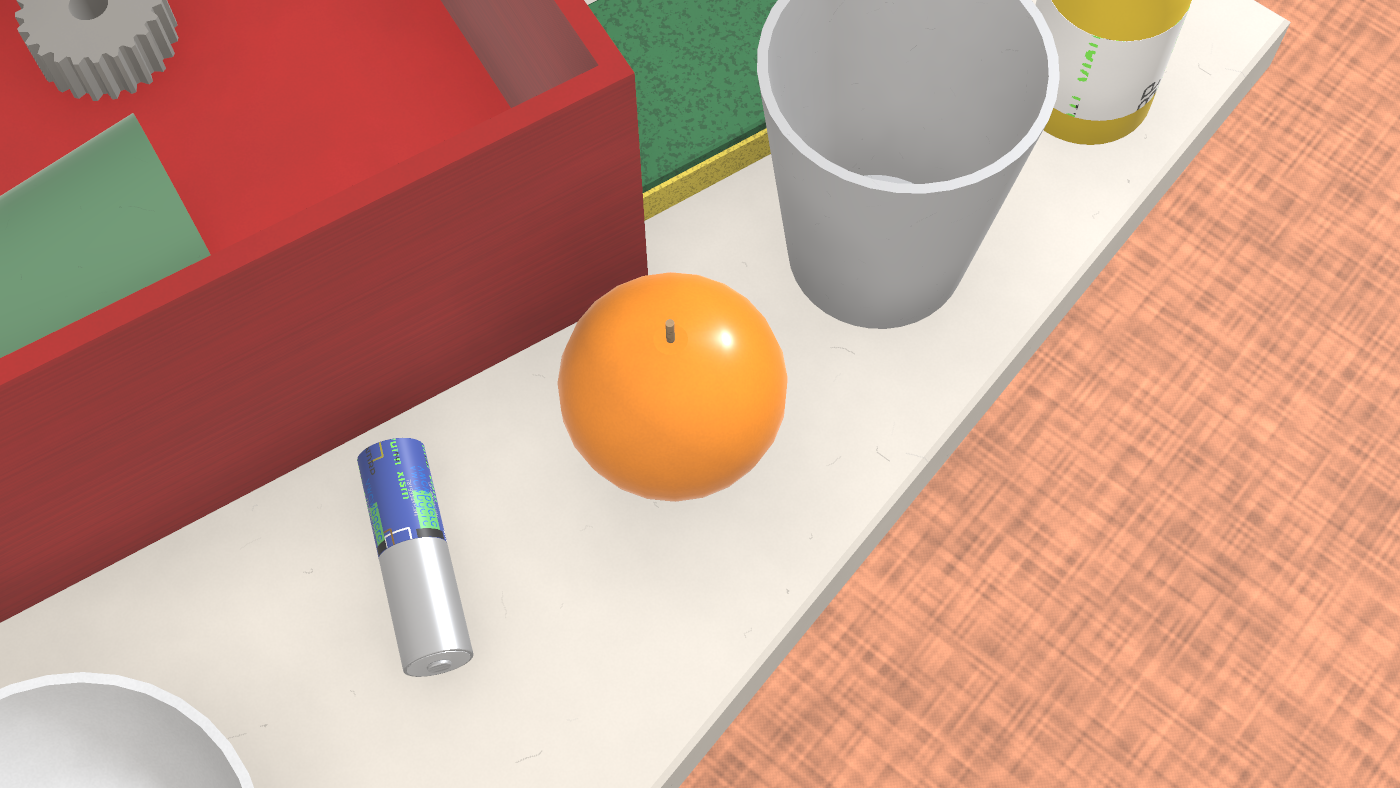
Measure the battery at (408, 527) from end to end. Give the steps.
Real span ≈ 7.3 cm
Endpoints: (389, 440), (440, 673)
Span in the image = sqrt((440 - 389)^2 + (673 - 440)^2) = 239 px
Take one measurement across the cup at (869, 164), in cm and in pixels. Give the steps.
Real span ≈ 7.1 cm
Endpoints: (773, 164), (1023, 164)
Span in the image = 1023 - 773 = 250 px
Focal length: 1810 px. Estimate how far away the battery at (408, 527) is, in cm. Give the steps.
Distance from the camera = focal length * real span / span in the image = 1810 * 7.3 / 239 = 55.3 cm
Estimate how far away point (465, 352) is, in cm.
56.6
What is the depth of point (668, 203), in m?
0.60
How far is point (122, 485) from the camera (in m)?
0.52
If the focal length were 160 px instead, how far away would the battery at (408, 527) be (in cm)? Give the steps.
Distance from the camera = focal length * real span / span in the image = 160 * 7.3 / 239 = 4.9 cm
